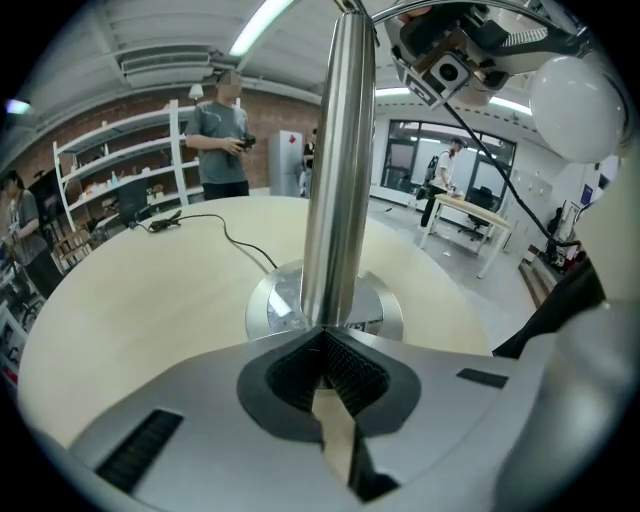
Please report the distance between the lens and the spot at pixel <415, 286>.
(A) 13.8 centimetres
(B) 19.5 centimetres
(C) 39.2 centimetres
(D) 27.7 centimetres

(B) 19.5 centimetres

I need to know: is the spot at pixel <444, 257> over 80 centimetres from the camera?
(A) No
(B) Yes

(B) Yes

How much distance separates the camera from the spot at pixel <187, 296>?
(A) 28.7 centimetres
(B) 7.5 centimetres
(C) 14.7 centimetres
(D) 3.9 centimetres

(C) 14.7 centimetres

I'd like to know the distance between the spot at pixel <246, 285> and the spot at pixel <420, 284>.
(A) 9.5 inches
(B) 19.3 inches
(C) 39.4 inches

(A) 9.5 inches

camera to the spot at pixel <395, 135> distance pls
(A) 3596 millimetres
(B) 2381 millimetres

(A) 3596 millimetres

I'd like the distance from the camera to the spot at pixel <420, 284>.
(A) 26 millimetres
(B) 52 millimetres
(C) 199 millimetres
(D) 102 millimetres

(C) 199 millimetres

